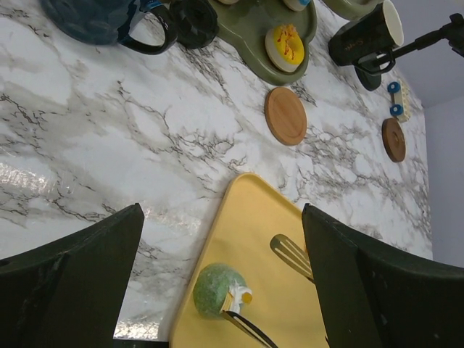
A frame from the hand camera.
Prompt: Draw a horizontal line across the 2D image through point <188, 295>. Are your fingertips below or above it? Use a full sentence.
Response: In the 2D image, the fingertips are above point <188, 295>.

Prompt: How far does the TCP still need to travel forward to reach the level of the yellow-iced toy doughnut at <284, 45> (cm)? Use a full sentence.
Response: To be level with the yellow-iced toy doughnut at <284, 45>, the gripper must still advance 32.2 centimeters.

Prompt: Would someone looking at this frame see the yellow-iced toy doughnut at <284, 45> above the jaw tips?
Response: Yes.

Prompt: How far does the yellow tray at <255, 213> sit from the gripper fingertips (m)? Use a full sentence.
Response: The separation between the fingertips and the yellow tray at <255, 213> measures 0.213 meters.

